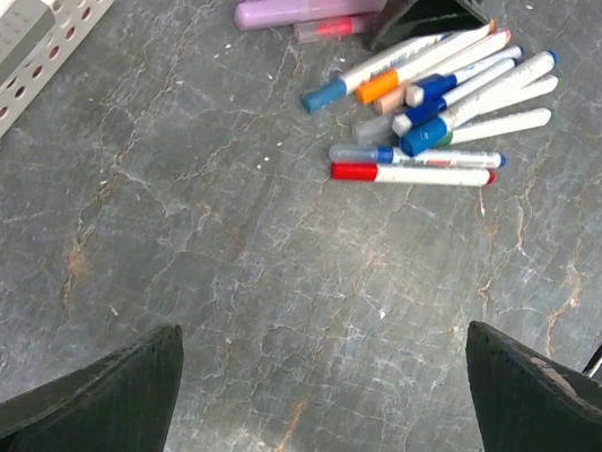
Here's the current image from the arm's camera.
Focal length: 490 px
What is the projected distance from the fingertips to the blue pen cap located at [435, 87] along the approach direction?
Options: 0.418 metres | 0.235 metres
0.235 metres
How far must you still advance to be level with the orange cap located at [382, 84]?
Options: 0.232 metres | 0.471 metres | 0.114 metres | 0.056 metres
0.232 metres
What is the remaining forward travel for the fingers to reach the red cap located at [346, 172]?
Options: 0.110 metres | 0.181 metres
0.181 metres
